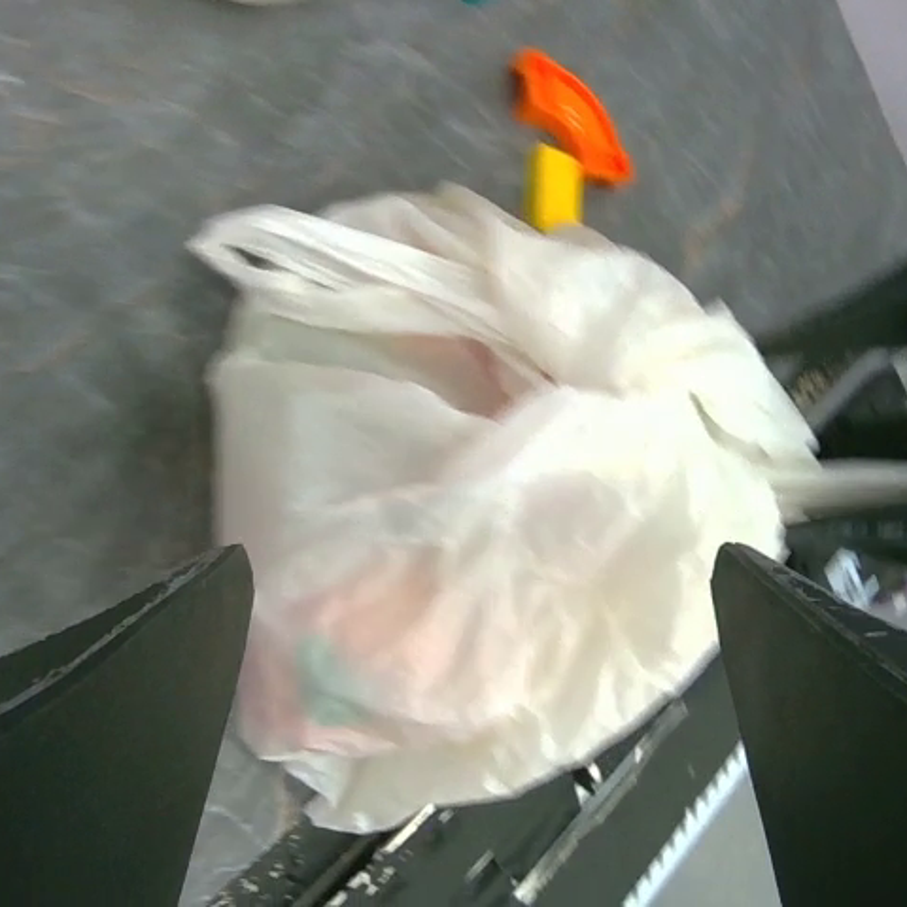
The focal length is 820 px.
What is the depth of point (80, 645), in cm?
9.5
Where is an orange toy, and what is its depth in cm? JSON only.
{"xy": [558, 104], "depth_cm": 44.1}
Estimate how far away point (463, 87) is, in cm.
42.2
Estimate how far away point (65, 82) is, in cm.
31.2
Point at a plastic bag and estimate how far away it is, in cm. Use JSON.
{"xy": [514, 429], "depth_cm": 23.7}
